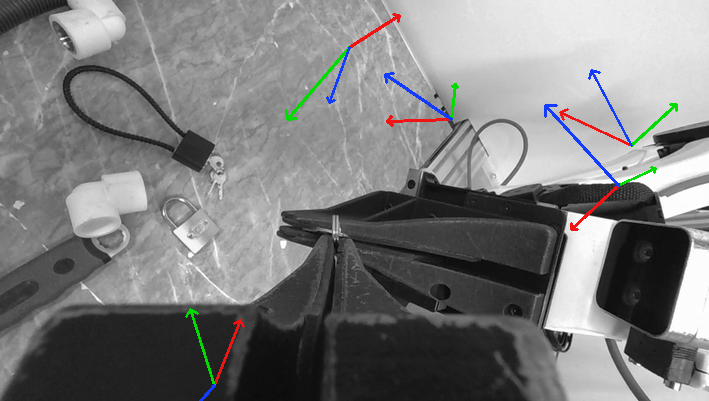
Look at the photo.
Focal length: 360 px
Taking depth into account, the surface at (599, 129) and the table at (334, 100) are 45.6 cm apart.
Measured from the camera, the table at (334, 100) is 52.8 cm away.
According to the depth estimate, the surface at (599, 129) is 61.0 cm from the camera.
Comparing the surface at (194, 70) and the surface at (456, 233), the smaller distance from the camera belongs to the surface at (456, 233).
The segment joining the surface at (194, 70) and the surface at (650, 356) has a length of 44.8 cm.
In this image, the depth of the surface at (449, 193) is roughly 21.6 cm.
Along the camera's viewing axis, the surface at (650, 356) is 14.0 cm out.
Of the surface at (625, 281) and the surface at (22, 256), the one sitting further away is the surface at (22, 256).
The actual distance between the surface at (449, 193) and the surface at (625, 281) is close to 9.7 cm.
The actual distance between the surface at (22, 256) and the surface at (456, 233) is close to 34.2 cm.
